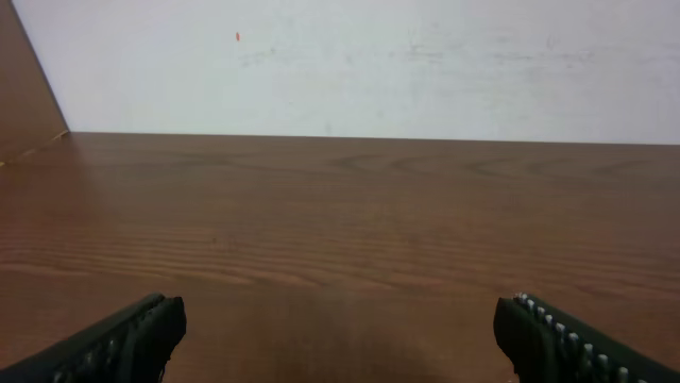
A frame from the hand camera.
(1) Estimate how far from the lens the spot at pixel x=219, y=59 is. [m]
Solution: About 0.563m.
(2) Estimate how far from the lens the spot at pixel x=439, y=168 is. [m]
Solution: About 0.517m.
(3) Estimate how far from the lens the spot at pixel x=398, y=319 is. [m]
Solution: About 0.290m.
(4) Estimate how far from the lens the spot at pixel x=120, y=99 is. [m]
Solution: About 0.607m.
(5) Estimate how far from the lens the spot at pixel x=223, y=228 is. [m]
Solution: About 0.396m.
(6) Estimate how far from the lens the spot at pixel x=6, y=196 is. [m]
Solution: About 0.456m.
